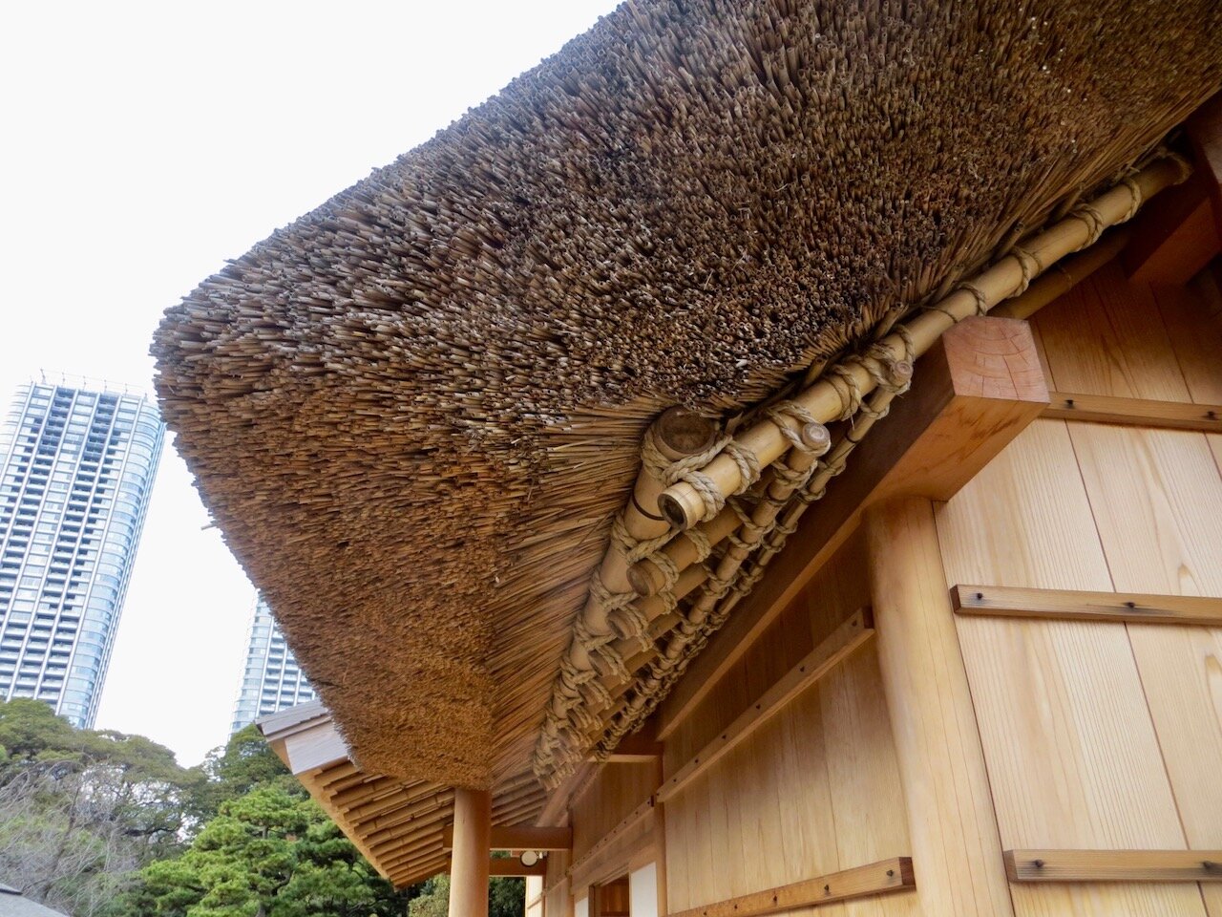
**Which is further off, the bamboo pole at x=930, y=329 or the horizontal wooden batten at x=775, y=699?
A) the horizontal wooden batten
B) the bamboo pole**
A

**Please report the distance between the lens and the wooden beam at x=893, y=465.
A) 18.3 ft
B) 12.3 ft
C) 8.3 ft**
C

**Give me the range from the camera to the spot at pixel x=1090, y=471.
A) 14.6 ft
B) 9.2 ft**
B

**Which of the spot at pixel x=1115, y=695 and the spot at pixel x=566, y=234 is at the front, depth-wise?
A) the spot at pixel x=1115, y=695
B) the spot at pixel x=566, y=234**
B

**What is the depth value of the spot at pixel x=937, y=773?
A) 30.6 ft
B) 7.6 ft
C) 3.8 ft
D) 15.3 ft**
B

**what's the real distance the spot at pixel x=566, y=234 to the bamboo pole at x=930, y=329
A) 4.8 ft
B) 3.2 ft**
B

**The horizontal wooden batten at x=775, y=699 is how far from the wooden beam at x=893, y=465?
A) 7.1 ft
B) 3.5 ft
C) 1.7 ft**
B

